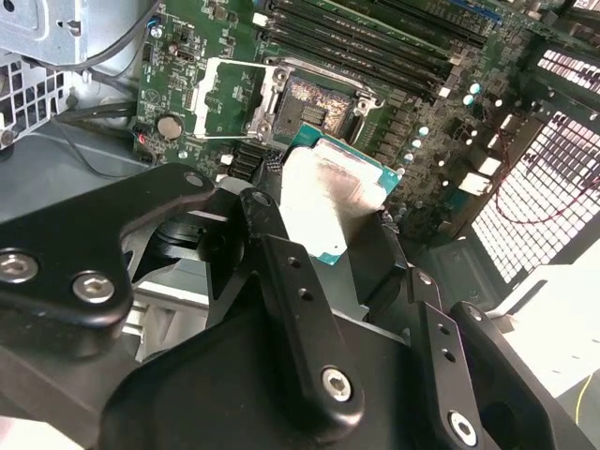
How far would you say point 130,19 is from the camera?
28.6 centimetres

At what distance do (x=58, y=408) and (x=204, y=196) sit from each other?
59mm

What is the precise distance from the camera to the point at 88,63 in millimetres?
231

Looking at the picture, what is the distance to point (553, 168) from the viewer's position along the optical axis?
25.9cm

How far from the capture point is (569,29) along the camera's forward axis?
0.220 metres

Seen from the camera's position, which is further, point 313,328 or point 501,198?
point 501,198

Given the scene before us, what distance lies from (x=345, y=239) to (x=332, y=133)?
0.192 metres

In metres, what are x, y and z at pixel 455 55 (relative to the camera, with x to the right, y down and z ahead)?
(0.112, -0.119, 0.262)

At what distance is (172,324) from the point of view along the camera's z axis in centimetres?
41.5

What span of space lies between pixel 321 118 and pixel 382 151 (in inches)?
2.49

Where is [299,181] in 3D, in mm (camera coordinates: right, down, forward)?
(1, -16, 142)

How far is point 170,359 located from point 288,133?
27.8 centimetres

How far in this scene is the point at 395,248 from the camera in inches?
5.07

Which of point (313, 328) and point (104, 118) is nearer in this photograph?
point (313, 328)

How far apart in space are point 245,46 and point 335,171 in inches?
7.54

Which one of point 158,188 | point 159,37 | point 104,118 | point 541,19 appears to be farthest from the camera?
point 104,118

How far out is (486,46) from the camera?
280mm

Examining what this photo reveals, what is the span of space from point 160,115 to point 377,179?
0.774ft

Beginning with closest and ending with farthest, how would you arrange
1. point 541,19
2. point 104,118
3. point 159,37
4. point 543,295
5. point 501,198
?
point 541,19 → point 543,295 → point 159,37 → point 501,198 → point 104,118

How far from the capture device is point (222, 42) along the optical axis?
0.283 m

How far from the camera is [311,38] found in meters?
0.278

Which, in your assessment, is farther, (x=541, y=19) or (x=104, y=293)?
(x=541, y=19)

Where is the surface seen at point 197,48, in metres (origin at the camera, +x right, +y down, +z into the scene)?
(-0.078, -0.135, 0.286)
